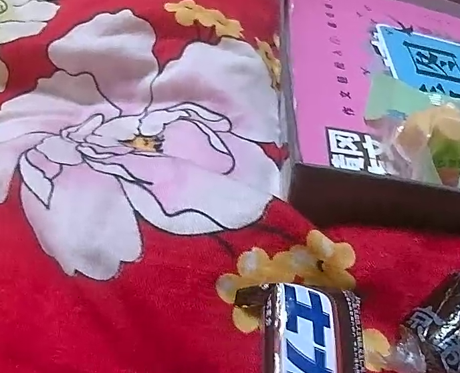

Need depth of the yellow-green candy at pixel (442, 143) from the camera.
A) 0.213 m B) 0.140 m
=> B) 0.140 m
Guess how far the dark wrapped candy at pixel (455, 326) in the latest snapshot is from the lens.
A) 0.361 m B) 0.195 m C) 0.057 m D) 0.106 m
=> D) 0.106 m
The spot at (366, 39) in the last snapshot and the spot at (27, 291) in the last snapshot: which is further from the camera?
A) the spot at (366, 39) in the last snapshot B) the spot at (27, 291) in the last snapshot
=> A) the spot at (366, 39) in the last snapshot
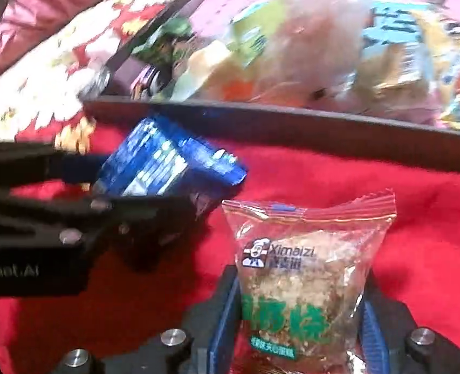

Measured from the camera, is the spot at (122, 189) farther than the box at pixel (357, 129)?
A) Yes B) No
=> A) Yes
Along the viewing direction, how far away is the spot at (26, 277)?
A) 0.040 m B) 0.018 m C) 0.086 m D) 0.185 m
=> C) 0.086 m
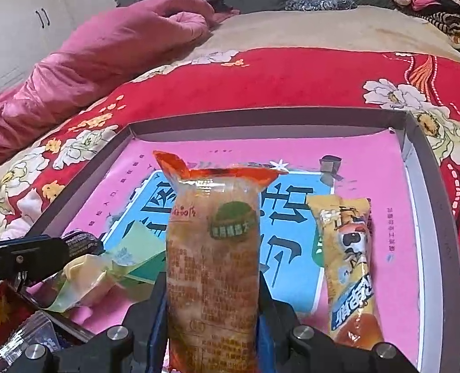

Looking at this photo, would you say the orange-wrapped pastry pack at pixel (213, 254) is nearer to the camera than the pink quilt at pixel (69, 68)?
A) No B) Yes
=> B) Yes
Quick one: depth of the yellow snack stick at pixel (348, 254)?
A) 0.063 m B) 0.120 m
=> B) 0.120 m
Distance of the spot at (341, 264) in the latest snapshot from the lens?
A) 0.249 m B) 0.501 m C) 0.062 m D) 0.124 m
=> D) 0.124 m
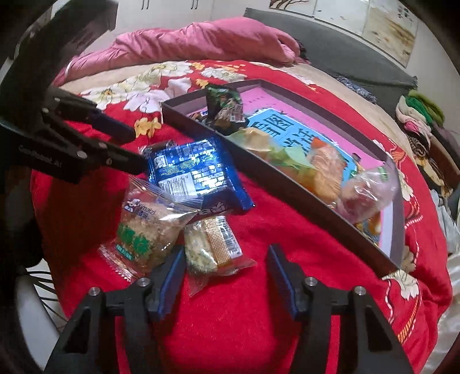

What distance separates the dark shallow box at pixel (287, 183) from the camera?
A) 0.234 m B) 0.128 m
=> B) 0.128 m
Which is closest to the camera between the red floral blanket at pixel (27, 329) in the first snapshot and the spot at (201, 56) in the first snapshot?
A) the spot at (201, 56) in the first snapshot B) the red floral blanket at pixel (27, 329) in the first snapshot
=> B) the red floral blanket at pixel (27, 329) in the first snapshot
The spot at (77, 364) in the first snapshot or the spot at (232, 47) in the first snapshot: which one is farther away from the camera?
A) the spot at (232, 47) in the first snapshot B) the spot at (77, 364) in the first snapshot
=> A) the spot at (232, 47) in the first snapshot
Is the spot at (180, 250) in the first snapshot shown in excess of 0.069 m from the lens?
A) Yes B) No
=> A) Yes
